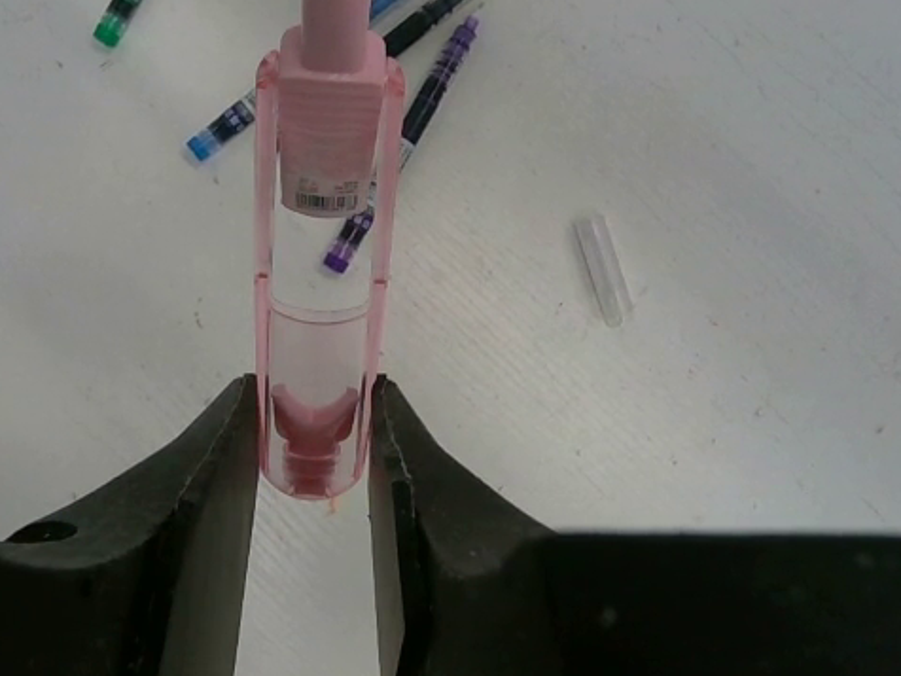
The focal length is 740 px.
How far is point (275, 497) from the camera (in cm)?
29.5
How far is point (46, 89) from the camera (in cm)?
30.4
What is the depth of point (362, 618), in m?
0.29
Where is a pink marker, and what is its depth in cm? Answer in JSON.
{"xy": [332, 89], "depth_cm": 12.6}
